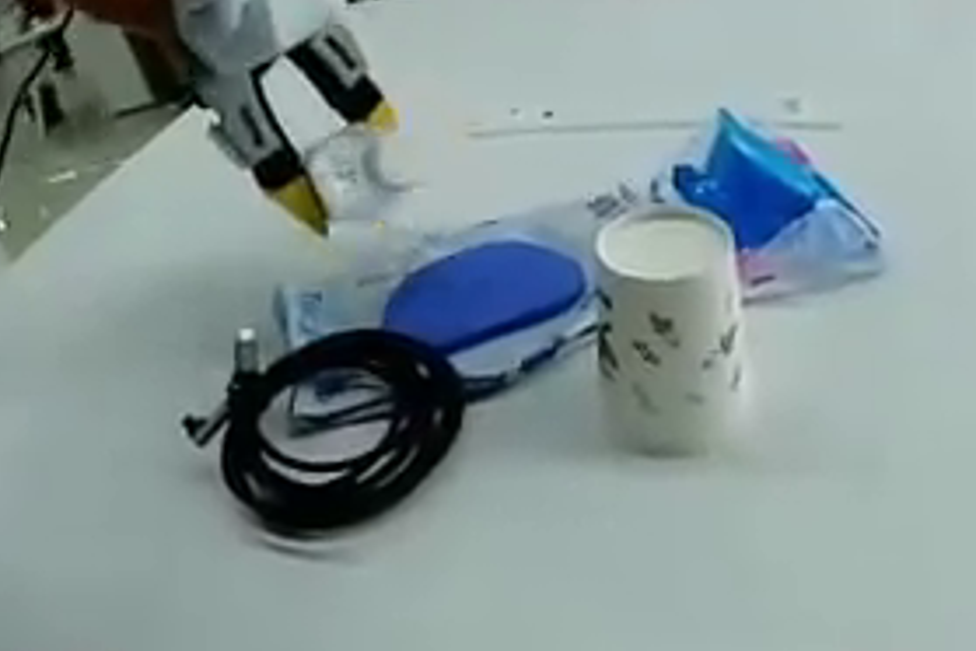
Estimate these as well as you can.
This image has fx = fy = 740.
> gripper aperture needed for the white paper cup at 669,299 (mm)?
~54 mm
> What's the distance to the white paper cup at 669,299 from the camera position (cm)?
~25 cm
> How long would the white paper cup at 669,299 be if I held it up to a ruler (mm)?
~96 mm
